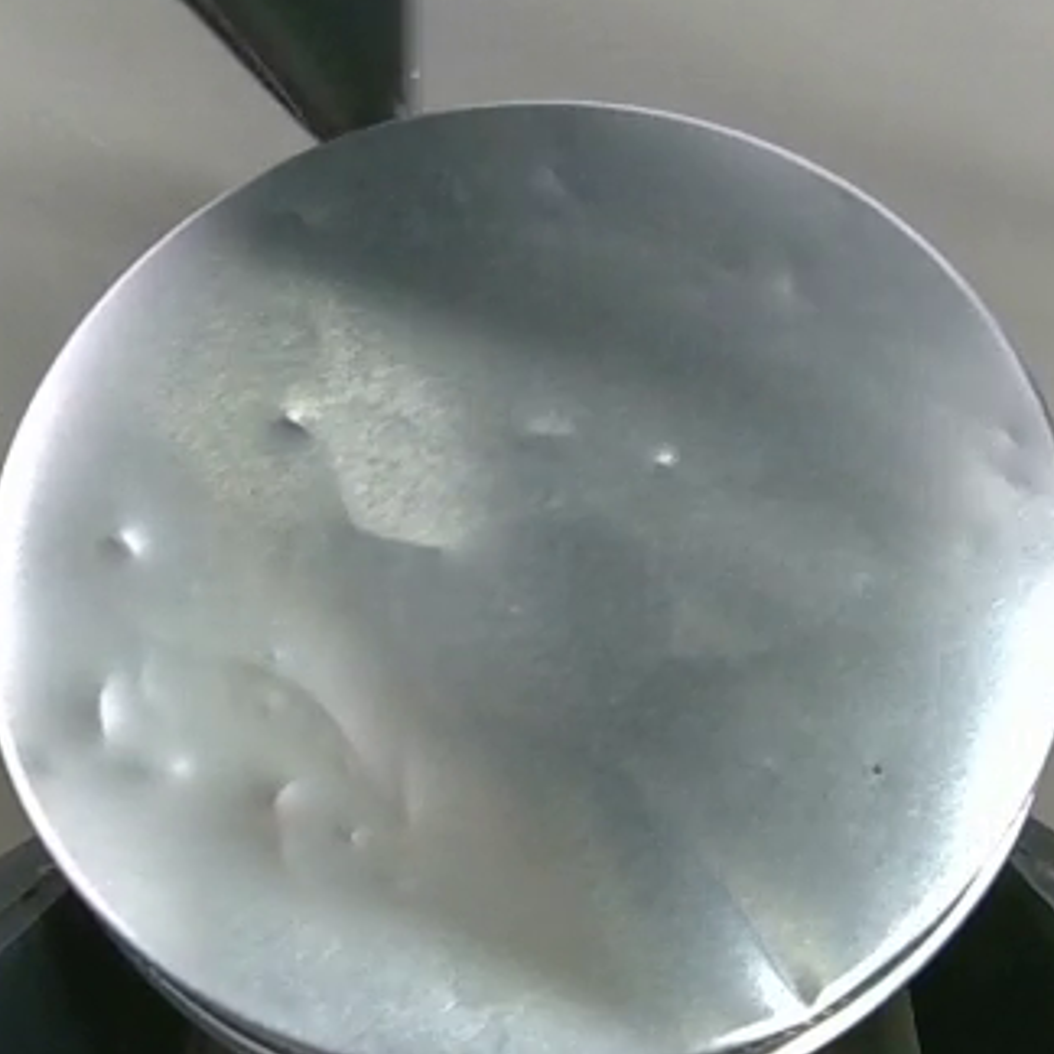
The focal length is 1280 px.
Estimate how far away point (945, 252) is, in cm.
18.3
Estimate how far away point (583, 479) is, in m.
0.093
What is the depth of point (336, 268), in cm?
10.2
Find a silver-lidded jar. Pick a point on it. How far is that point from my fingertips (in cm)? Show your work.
Where the fingertips would meet: at (548, 791), depth ~ 14.9 cm
Silver-lidded jar: at (535, 561), depth ~ 9.1 cm
Ahead = object depth - fingertip depth = 9.1 - 14.9 = -5.8 cm
Right of the fingertips ~ -0.1 cm
Down from the fingertips ~ -2.4 cm
Total distance = sqrt(ahead**2 + right**2 + down**2) = sqrt((-5.8)**2 + (-0.1)**2 + (-2.4)**2) = 6.3 cm
